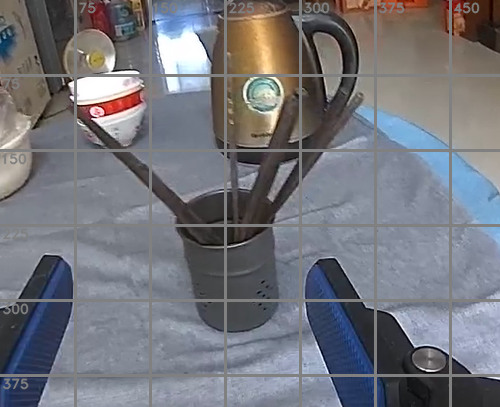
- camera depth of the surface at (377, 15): 3.75 m
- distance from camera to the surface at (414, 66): 2.65 m
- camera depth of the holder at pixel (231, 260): 0.36 m
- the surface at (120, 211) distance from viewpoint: 0.59 m
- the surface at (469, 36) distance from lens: 3.00 m
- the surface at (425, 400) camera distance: 0.08 m
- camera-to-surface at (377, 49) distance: 2.99 m
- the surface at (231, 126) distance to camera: 0.64 m
